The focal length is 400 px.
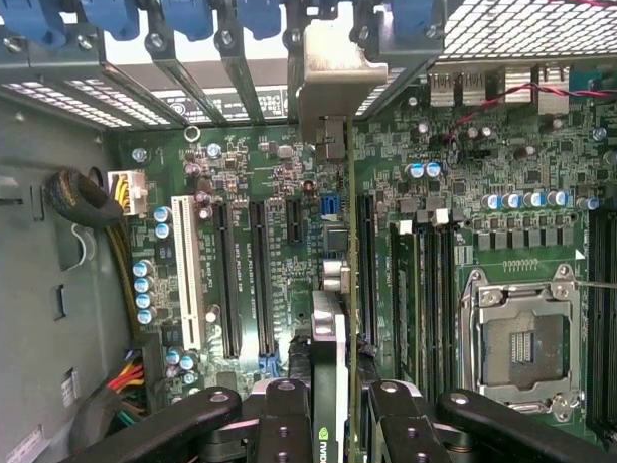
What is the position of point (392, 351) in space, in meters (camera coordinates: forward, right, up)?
(0.241, 0.051, -0.073)

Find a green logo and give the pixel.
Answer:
[323,443]

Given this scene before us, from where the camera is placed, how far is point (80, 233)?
18.4 cm

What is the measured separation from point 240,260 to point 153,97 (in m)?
0.10

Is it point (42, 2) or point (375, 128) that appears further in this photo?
point (375, 128)

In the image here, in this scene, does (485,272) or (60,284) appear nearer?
(60,284)

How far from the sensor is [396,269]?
0.23 metres

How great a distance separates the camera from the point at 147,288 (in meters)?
0.22

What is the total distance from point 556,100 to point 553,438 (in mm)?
183

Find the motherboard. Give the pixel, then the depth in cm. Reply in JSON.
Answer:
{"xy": [242, 188], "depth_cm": 23.0}

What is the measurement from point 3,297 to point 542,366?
11.16 inches

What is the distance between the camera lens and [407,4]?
0.355 feet

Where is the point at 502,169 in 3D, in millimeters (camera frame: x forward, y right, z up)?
(236, 117, 37)

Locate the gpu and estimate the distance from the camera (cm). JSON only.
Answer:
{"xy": [330, 339], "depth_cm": 13.1}

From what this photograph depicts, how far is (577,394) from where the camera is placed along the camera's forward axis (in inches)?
9.79

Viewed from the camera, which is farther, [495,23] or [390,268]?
[390,268]

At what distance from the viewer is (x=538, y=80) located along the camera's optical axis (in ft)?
0.66

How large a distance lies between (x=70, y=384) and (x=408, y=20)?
0.650ft

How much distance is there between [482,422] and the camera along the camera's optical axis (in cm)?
8.9

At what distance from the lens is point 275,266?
0.23 meters
